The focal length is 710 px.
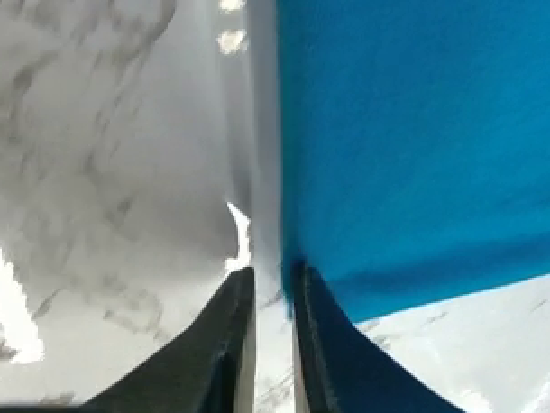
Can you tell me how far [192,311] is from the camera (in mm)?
162

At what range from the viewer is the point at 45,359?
0.517 ft

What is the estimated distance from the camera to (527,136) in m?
0.150

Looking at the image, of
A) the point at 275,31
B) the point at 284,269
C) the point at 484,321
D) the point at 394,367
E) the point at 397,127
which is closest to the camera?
the point at 394,367

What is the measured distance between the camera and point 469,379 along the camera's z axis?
236mm

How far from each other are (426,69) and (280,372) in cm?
9.9

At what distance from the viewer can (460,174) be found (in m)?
0.153

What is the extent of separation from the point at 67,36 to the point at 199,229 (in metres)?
0.051

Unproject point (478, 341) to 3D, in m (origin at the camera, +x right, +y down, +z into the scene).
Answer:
(0.063, 0.042, 0.218)

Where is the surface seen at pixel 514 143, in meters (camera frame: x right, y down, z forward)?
(0.051, -0.014, 0.151)

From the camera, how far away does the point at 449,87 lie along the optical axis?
0.134 metres

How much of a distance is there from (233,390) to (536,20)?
0.283 ft

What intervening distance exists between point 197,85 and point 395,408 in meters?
0.064

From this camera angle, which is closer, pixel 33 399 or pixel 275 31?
pixel 275 31

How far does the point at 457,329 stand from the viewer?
0.208 meters

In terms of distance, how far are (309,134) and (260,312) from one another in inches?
2.18

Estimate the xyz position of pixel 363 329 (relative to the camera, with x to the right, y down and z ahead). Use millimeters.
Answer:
(24, 33, 190)

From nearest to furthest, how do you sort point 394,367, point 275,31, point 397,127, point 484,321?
point 394,367 → point 275,31 → point 397,127 → point 484,321

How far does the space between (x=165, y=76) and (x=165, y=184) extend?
0.95 inches

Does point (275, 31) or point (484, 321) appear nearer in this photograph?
point (275, 31)

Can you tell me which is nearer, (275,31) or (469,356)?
(275,31)

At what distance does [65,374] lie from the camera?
0.164 m

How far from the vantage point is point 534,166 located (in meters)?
0.158
